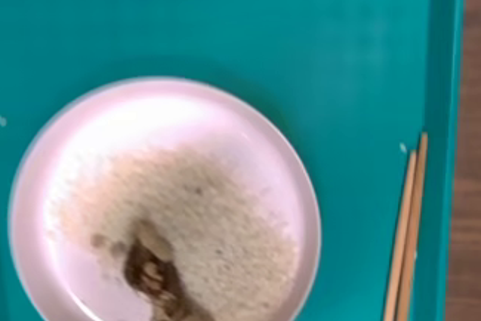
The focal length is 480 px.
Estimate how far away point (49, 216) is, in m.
0.297
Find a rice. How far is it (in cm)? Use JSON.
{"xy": [166, 187], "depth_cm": 29.2}
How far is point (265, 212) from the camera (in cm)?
30.4
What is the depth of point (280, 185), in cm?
30.2
